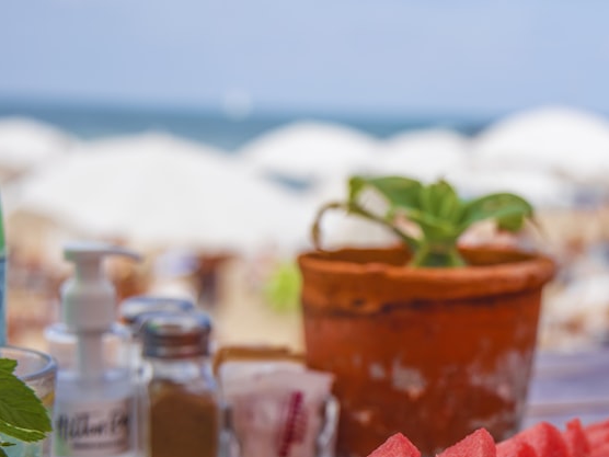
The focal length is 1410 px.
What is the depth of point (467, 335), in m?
0.827
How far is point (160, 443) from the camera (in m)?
0.802
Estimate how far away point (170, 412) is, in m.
0.803
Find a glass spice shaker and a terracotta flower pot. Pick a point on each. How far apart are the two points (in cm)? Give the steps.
Glass spice shaker: pixel (180, 416), depth: about 80.4 cm
Terracotta flower pot: pixel (423, 343), depth: about 82.2 cm
Offset in the image plane: about 14.4 cm
Depth offset = 82.2 - 80.4 = 1.8 cm
Straight-line distance = sqrt(offset in the image plane^2 + depth offset^2) = sqrt(14.4^2 + 1.8^2) = 14.5 cm
